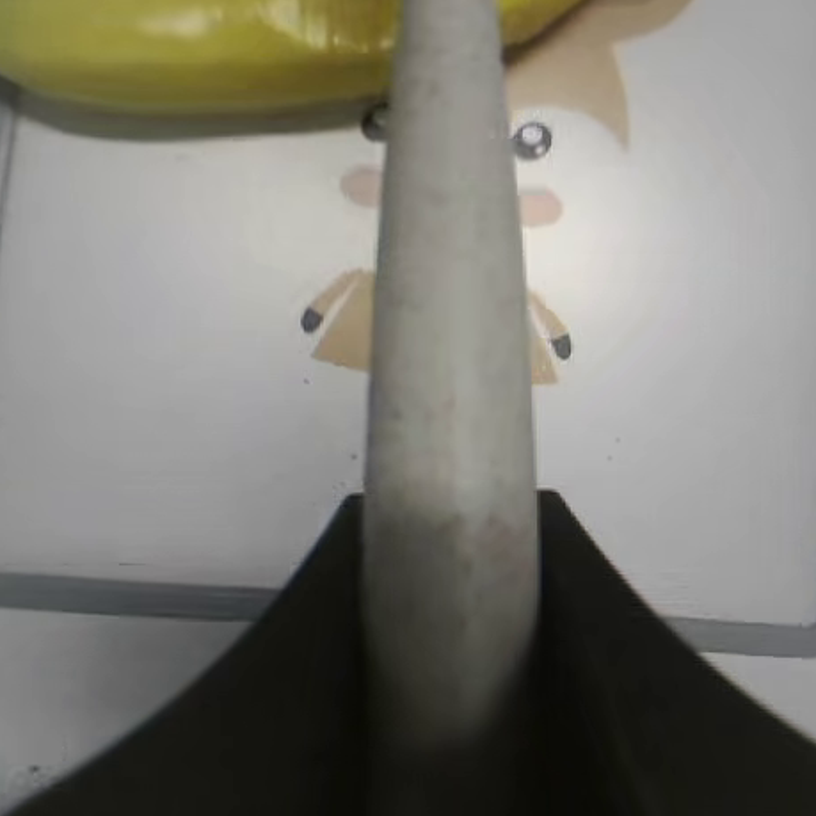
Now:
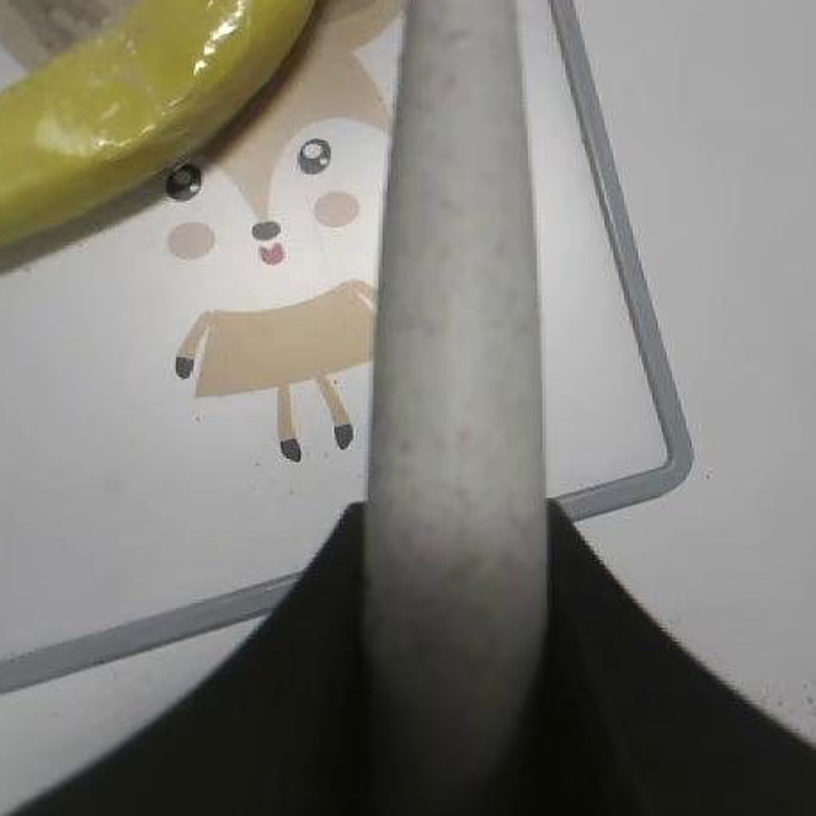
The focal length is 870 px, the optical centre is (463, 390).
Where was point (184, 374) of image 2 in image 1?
[308, 327]
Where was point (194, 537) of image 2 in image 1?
[254, 510]
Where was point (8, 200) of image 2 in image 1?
[202, 65]
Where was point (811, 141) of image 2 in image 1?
out of view
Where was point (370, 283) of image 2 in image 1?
[544, 300]
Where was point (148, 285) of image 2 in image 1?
[306, 215]
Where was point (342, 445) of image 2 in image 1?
hidden
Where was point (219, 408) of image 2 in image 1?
[333, 377]
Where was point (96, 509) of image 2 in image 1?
[160, 439]
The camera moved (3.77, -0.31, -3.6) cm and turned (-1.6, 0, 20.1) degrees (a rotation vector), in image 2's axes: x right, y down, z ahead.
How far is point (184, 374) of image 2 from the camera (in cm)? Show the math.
Same point in image 1: (308, 327)
Lens distortion: small
With the camera's turn undone = (308, 327) rotated by (1.6, 0, -20.1) degrees = (291, 360)
Shift in x = 291 - 184 = 107 px
Pixels from centre = 291 - 463 = -172 px
Depth = (focal length * move right - pixels from centre * move ahead) / shift = (870 * 3.77 - (-172) * (-3.6)) / 107 = (3279.9 - 619.2) / 107 = 2660.7 / 107 = 24.9 cm
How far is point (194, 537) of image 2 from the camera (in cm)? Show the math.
Same point in image 1: (254, 510)
Lens distortion: small
With the camera's turn undone = (254, 510) rotated by (1.6, 0, -20.1) degrees = (304, 550)
Shift in x = 304 - 194 = 110 px
Pixels from centre = 304 - 463 = -159 px
Depth = (focal length * move right - pixels from centre * move ahead) / shift = (870 * 3.77 - (-159) * (-3.6)) / 110 = (3279.9 - 572.4) / 110 = 2707.5 / 110 = 24.6 cm
